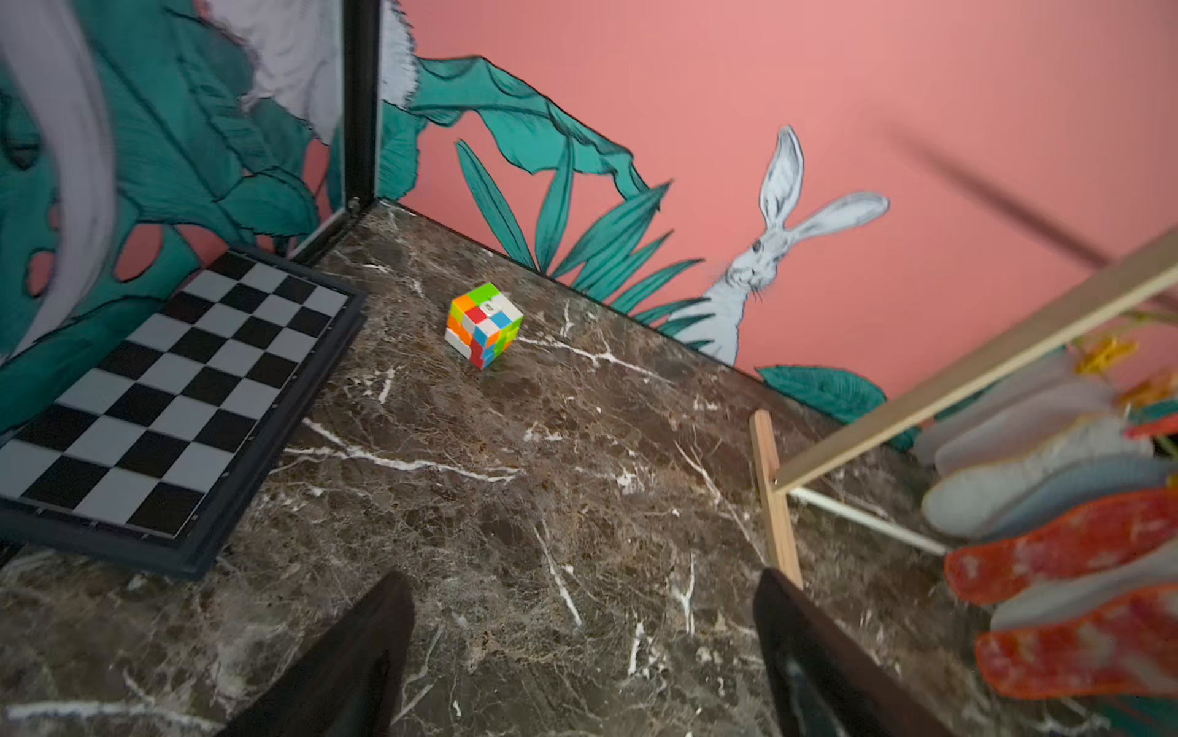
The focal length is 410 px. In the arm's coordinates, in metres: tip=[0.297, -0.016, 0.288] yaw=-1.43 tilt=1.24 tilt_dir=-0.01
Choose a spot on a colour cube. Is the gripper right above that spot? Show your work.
Colour cube: pixel (485, 320)
Going straight down, the gripper lands at: (418, 706)
Offset right in the image ~ -0.015 m (as if seen from straight overhead; perspective puts the point's pixel right of the landing spot)
Offset up in the image ~ 0.289 m
Image right, in the arm's axes = (cos(yaw), sin(yaw)) = (cos(-1.43), sin(-1.43)) = (0.140, -0.990)
Image up, in the arm's axes = (-sin(yaw), cos(yaw)) = (0.990, 0.140)
Move = offset right * image right + offset up * image up = -0.015 * (0.140, -0.990) + 0.289 * (0.990, 0.140) = (0.284, 0.055) m
Goal = tip + move = (0.297, -0.016) + (0.284, 0.055) = (0.581, 0.039) m
Distance to move = sqrt(0.284**2 + 0.055**2) = 0.289 m
Lined up (within 0.02 m)? 0.289 >= 0.02, so no
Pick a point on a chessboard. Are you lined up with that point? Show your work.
Chessboard: pixel (132, 471)
Going straight down, the gripper lands at: (418, 706)
Offset right in the image ~ -0.208 m
Offset up in the image ~ 0.101 m
Image right, in the arm's axes = (cos(yaw), sin(yaw)) = (cos(-1.43), sin(-1.43)) = (0.140, -0.990)
Image up, in the arm's axes = (-sin(yaw), cos(yaw)) = (0.990, 0.140)
Move = offset right * image right + offset up * image up = -0.208 * (0.140, -0.990) + 0.101 * (0.990, 0.140) = (0.071, 0.220) m
Goal = tip + move = (0.297, -0.016) + (0.071, 0.220) = (0.368, 0.204) m
Distance to move = sqrt(0.071**2 + 0.220**2) = 0.231 m
Lined up (within 0.02 m)? 0.231 >= 0.02, so no
